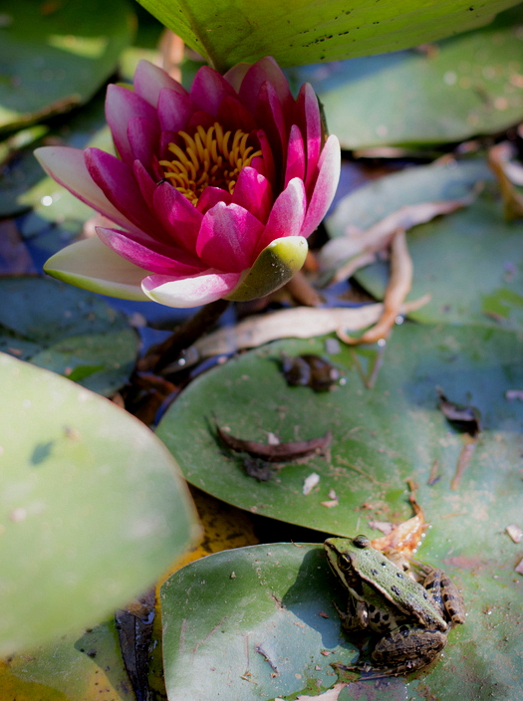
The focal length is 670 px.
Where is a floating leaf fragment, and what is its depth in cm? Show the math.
Location: (287, 328)
Edges: (187, 350), (426, 300)
Apparent size = √((426 − 187)² + (350 − 300)²) = 244 px
Physical size ≈ 12.4 cm
Depth = focal length × physical size ÷ apparent size = 670 × 12.4 ÷ 244 = 34.0 cm
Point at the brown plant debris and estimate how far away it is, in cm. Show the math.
Location: (278, 449)
Edges: (221, 441), (327, 450)
Apparent size = √((327 − 221)² + (450 − 441)²) = 106 px
Physical size ≈ 4.6 cm
Depth = focal length × physical size ÷ apparent size = 670 × 4.6 ÷ 106 = 29.1 cm
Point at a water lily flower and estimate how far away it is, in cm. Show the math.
Location: (200, 186)
Edges: (45, 267), (320, 126)
Apparent size = √((320 − 45)² + (267 − 126)²) = 309 px
Physical size ≈ 11.7 cm
Depth = focal length × physical size ÷ apparent size = 670 × 11.7 ÷ 309 = 25.4 cm
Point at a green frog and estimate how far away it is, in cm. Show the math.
Location: (393, 605)
Edges: (333, 538), (437, 653)
Apparent size = √((437 − 333)² + (653 − 538)²) = 155 px
Physical size ≈ 5.8 cm
Depth = focal length × physical size ÷ apparent size = 670 × 5.8 ÷ 155 = 25.1 cm
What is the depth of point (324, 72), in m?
0.43
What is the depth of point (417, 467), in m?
0.28
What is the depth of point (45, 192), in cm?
37.8
